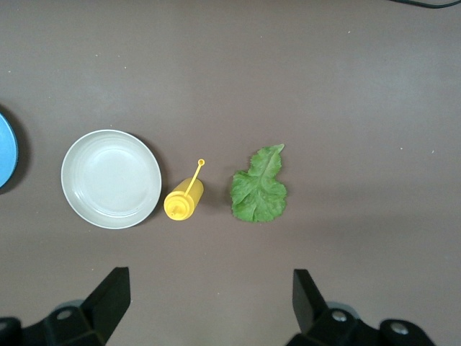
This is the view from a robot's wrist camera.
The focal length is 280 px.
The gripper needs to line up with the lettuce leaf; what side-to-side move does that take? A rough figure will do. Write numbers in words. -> right seventy-one millimetres
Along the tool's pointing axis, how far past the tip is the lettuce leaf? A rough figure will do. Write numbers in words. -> three hundred eighty-eight millimetres
